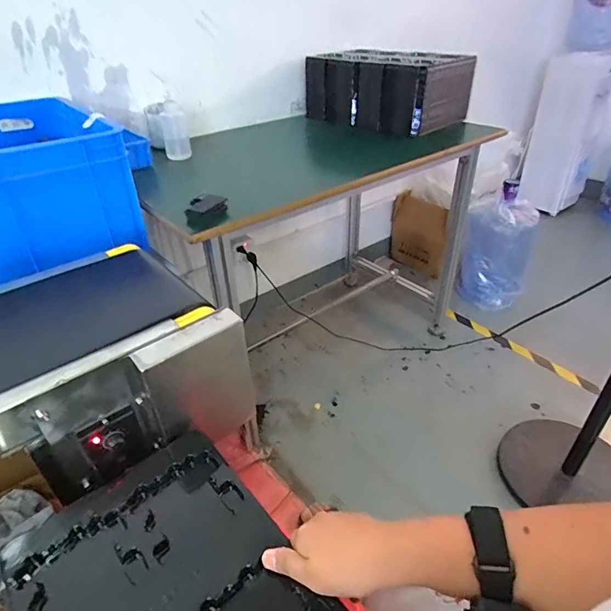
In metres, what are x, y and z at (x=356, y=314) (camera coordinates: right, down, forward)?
(0.213, 0.038, 1.801)

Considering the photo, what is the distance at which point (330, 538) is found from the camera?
0.360 metres

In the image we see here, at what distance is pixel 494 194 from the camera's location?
5.609 ft

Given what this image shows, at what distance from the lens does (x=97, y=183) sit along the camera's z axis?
0.724m

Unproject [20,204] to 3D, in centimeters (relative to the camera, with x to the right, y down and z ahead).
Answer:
(-43.7, -15.4, 66.3)

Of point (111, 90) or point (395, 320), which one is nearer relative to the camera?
point (111, 90)

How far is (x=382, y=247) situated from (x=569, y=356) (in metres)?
0.987

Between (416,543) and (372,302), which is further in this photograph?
(372,302)

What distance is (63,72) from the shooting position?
1.008 meters

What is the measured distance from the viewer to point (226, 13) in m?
1.262

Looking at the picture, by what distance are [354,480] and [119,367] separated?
0.943 m

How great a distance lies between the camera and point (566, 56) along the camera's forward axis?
2136mm

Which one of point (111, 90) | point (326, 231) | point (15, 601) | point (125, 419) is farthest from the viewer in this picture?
point (326, 231)

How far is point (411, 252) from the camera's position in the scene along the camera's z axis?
215.2 centimetres

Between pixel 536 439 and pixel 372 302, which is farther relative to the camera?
pixel 372 302

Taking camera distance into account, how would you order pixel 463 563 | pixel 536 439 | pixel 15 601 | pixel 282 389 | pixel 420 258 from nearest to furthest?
pixel 463 563 < pixel 15 601 < pixel 536 439 < pixel 282 389 < pixel 420 258

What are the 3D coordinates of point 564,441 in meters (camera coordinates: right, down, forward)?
(0.744, 0.392, 1.246)

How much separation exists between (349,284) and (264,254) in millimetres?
450

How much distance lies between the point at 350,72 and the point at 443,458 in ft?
3.767

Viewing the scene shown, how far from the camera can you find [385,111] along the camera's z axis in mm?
1217

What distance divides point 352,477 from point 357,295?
0.808 metres

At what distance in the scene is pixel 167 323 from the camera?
50.1 centimetres

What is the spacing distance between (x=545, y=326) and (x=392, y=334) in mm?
690
